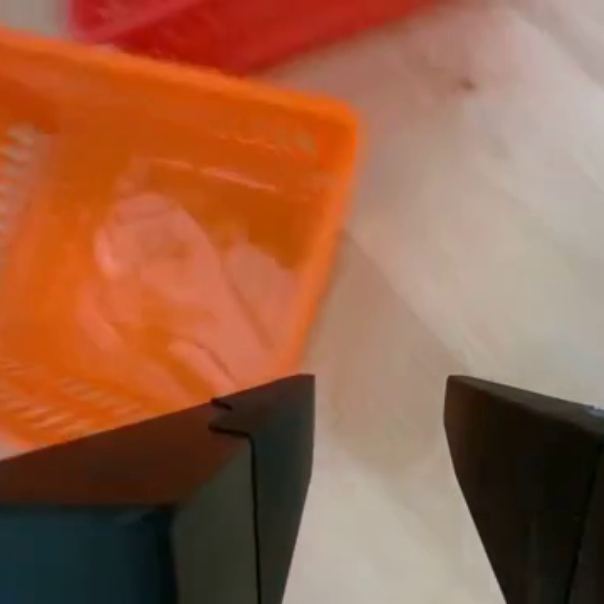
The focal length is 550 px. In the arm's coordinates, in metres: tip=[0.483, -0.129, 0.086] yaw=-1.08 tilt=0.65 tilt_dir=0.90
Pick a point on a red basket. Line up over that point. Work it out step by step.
Red basket: at (234, 36)
Going straight down, the gripper lands at: (436, 418)
Error right in the picture ~ -0.061 m
Error up in the picture ~ 0.135 m
Picture right, in the arm's axes = (cos(yaw), sin(yaw)) = (cos(-1.08), sin(-1.08)) = (0.471, -0.882)
Picture up, in the arm's axes = (-sin(yaw), cos(yaw)) = (0.882, 0.471)
Move = error right * picture right + error up * picture up = -0.061 * (0.471, -0.882) + 0.135 * (0.882, 0.471) = (0.090, 0.117) m
Target = tip + move = (0.483, -0.129) + (0.090, 0.117) = (0.573, -0.012) m
Distance to move = sqrt(0.090**2 + 0.117**2) = 0.148 m
Already lined up (within 0.02 m)? 0.148 >= 0.02, so no
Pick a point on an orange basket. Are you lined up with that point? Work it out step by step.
Orange basket: at (81, 267)
Going straight down, the gripper lands at: (436, 418)
Error right in the picture ~ -0.146 m
Error up in the picture ~ 0.064 m
Picture right, in the arm's axes = (cos(yaw), sin(yaw)) = (cos(-1.08), sin(-1.08)) = (0.471, -0.882)
Picture up, in the arm's axes = (-sin(yaw), cos(yaw)) = (0.882, 0.471)
Move = error right * picture right + error up * picture up = -0.146 * (0.471, -0.882) + 0.064 * (0.882, 0.471) = (-0.012, 0.159) m
Target = tip + move = (0.483, -0.129) + (-0.012, 0.159) = (0.471, 0.030) m
Distance to move = sqrt((-0.012)**2 + 0.159**2) = 0.159 m
Lined up (within 0.02 m)? 0.159 >= 0.02, so no
